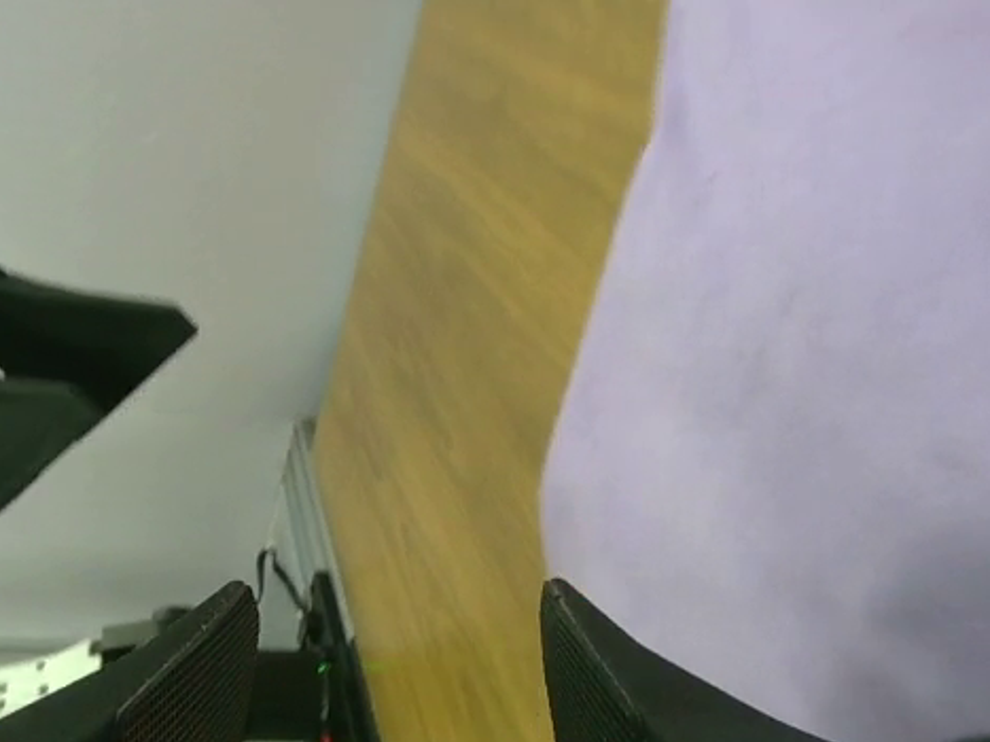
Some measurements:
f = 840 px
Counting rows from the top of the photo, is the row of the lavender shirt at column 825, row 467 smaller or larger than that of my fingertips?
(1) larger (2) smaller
2
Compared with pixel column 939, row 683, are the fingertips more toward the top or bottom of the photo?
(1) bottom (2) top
2
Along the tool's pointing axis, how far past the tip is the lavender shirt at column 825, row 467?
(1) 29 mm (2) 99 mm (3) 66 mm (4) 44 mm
4
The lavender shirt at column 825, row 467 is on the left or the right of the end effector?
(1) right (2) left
1
